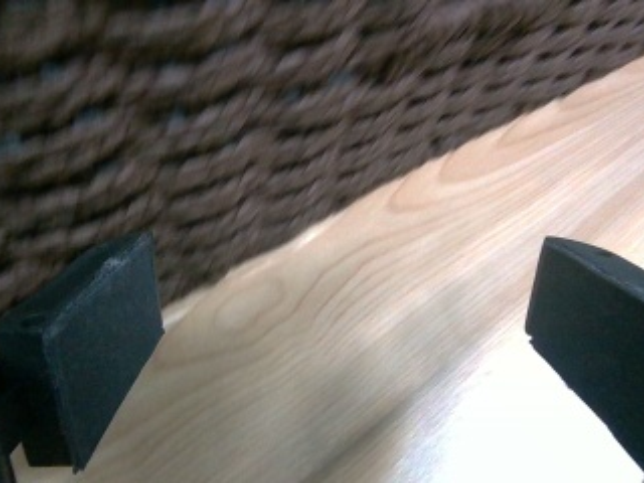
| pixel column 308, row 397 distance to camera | 12 cm |
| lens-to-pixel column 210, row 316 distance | 13 cm |
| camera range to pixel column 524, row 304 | 15 cm |
